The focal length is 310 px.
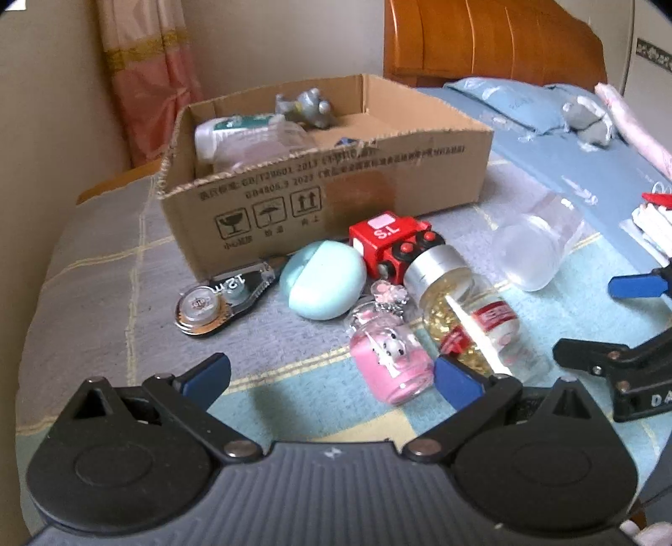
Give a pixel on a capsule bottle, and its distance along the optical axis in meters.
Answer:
(466, 311), 0.144 meters

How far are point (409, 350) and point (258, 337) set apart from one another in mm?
90

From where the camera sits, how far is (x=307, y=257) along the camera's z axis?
0.198m

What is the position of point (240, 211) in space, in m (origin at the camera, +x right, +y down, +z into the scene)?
(-0.057, -0.043, 0.182)

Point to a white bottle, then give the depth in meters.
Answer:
(227, 130), 0.262 meters

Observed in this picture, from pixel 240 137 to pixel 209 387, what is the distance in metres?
0.239

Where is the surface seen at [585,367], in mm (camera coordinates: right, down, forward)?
(141, 48, 127)

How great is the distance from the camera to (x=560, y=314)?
7.27 inches

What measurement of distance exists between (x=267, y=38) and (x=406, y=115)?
2.992ft

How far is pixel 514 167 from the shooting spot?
13.08 inches

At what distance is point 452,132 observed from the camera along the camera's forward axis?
0.196m

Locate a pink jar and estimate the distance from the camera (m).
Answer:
[391, 361], 0.145 m

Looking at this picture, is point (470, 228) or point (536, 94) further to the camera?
point (536, 94)

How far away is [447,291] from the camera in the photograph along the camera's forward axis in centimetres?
15.8

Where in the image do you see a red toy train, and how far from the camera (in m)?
(391,248), 0.196 m

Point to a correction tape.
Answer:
[219, 303]

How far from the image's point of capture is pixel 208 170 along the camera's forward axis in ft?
0.948

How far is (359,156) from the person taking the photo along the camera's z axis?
18.7cm

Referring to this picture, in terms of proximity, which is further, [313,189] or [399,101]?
[399,101]

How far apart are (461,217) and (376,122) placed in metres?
0.203

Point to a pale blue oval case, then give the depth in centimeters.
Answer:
(324, 282), 18.4 centimeters

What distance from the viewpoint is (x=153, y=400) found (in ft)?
0.248

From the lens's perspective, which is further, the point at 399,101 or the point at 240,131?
the point at 399,101
